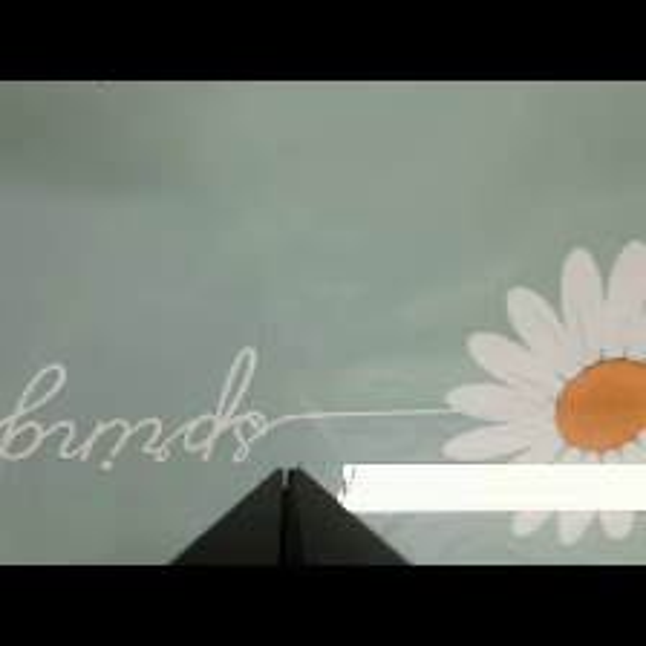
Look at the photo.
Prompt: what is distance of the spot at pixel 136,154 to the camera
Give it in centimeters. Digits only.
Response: 21

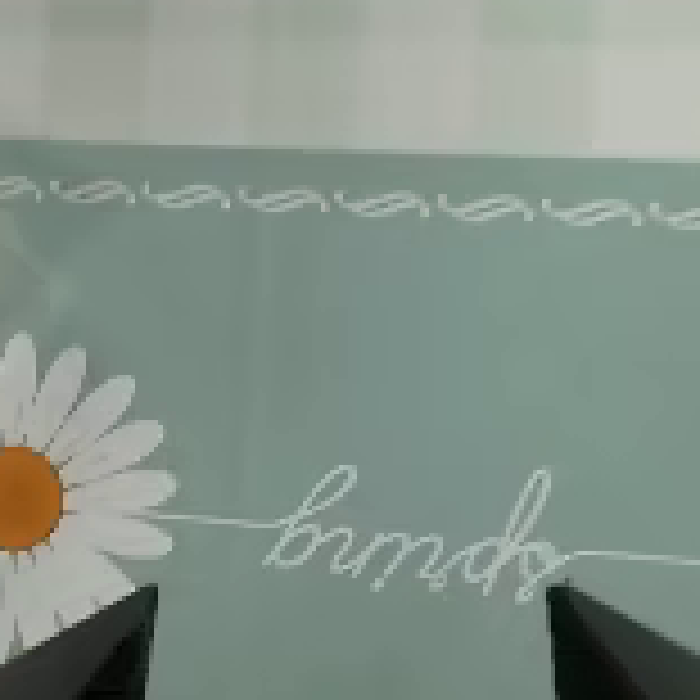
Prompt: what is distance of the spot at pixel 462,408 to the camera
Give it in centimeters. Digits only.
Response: 35

